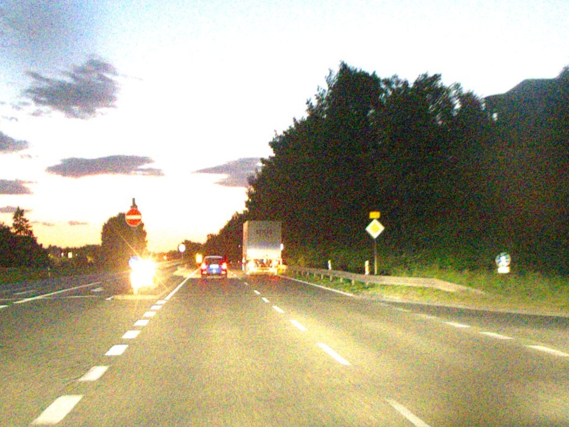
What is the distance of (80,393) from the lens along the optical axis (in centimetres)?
1090

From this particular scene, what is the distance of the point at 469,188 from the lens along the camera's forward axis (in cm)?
4143

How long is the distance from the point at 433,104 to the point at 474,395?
3070cm

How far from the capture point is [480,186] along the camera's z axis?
41473 mm

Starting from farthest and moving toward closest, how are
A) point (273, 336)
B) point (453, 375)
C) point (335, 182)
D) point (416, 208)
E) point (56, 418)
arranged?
point (335, 182) → point (416, 208) → point (273, 336) → point (453, 375) → point (56, 418)

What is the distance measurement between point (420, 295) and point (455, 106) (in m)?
11.6

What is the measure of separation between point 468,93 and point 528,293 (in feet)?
46.7

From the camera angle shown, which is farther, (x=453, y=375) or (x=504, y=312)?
(x=504, y=312)

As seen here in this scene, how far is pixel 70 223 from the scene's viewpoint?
31.9 meters

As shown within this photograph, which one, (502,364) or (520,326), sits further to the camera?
(520,326)

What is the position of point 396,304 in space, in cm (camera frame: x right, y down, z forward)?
(388, 302, 3219)

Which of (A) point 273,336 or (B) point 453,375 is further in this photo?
(A) point 273,336

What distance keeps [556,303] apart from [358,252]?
28.6m

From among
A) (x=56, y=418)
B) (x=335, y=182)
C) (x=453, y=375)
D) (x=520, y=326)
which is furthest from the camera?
(x=335, y=182)

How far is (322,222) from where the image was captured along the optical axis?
6117cm

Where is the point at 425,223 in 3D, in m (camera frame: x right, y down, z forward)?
(6.04, 0.42, 39.90)

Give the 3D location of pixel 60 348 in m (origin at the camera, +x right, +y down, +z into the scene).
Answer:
(-4.06, 2.33, 16.45)

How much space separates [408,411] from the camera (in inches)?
382

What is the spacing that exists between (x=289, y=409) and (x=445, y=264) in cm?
2957

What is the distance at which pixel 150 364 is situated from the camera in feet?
45.8

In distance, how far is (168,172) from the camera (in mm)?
32160

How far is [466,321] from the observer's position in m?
24.4

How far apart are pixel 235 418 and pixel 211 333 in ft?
33.4
